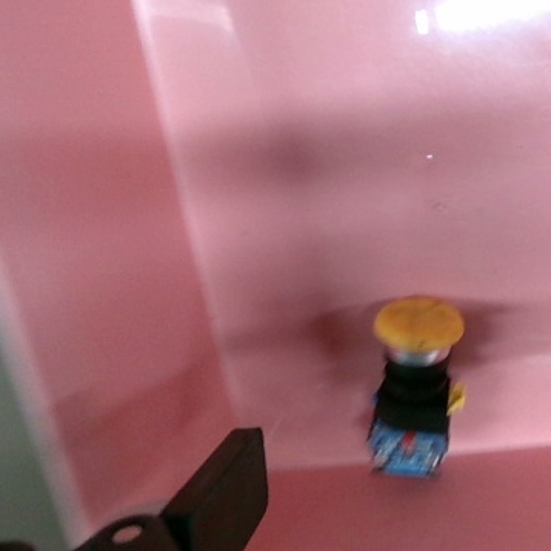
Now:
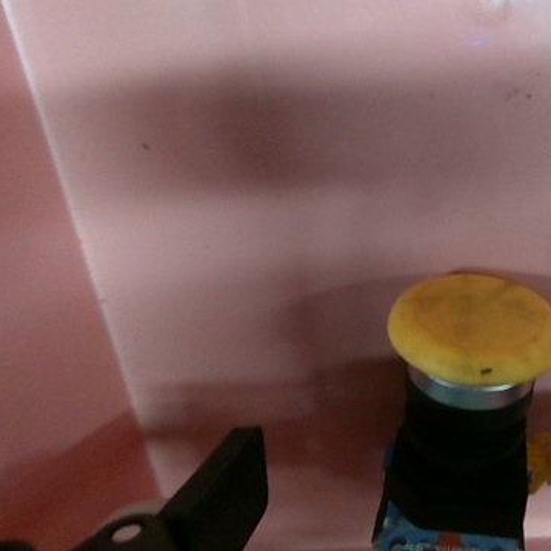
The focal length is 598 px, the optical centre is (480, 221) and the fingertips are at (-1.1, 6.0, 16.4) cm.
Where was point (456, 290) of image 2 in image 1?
[409, 306]
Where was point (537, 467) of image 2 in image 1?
[454, 400]
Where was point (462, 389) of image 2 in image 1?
[411, 356]
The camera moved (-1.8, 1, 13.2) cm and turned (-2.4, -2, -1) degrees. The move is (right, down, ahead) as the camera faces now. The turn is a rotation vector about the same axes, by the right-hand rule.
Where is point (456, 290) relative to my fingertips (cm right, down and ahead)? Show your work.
Match in image 1: (409, 306)
Lens distortion: small
With the camera's turn undone = (409, 306) rotated by (2.4, 2, 1) degrees = (429, 279)
Disparity in x = 429 - 456 = -27 px
Pixels from centre = 429 - 480 = -51 px
Depth = (focal length * move right - pixels from centre * move ahead) / disparity = (598 * (-1.8) - (-51) * 13.2) / (-27) = (-1076.4 - (-673.2)) / (-27) = -403.2 / (-27) = 14.9 cm
Right of the camera = (x - centre x) * depth / focal length = (456 - 480) * 14.9 / 598 = -0.6 cm
Down from the camera = (y - centre y) * depth / focal length = (290 - 221) * 14.9 / 598 = 1.7 cm
From the fingertips = (right, down, depth) - fingertips = (-0.6, 1.7, 14.9) - (-1.1, 6.0, 16.4) = (0.5, -4.3, -1.5) cm
Is that point where the fingertips would close? no
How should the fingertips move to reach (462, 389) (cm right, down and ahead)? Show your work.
Match in image 1: (411, 356)
Lens distortion: small
With the camera's turn undone = (411, 356) rotated by (2.4, 2, 1) degrees = (430, 328)
Disparity in y = 328 - 389 = -61 px
Pixels from centre = 328 - 221 = 107 px
Depth = (focal length * move down - pixels from centre * move ahead) / disparity = (598 * 1 - 107 * 13.2) / (-61) = (598 - 1412.4) / (-61) = -814.4 / (-61) = 13.4 cm
Right of the camera = (x - centre x) * depth / focal length = (462 - 480) * 13.4 / 598 = -0.4 cm
Down from the camera = (y - centre y) * depth / focal length = (389 - 221) * 13.4 / 598 = 3.8 cm
From the fingertips = (right, down, depth) - fingertips = (-0.4, 3.8, 13.4) - (-1.1, 6.0, 16.4) = (0.7, -2.2, -3.0) cm
Is that point where the fingertips would close? no
